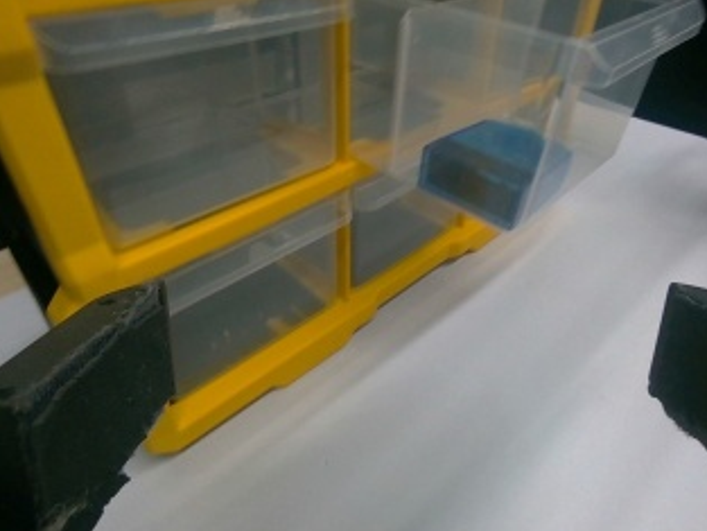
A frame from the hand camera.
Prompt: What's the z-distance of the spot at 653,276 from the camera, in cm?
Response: 37.3 cm

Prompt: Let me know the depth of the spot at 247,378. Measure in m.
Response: 0.265 m

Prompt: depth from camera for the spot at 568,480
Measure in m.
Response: 0.247 m

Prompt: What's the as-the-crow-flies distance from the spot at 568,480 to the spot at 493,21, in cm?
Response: 21.9 cm

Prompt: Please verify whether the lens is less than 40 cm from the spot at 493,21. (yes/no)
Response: yes

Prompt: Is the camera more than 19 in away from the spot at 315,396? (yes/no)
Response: no

